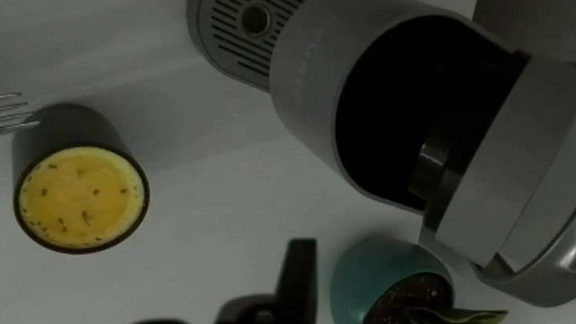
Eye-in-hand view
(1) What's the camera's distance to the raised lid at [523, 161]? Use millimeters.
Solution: about 228 mm
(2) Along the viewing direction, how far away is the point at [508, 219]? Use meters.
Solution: about 0.234 m
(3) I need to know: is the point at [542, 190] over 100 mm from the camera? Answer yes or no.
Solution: yes
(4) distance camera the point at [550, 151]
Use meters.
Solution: about 0.223 m
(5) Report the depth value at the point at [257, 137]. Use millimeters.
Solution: about 599 mm
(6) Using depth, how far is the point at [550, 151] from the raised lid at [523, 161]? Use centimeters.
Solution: about 1.1 cm
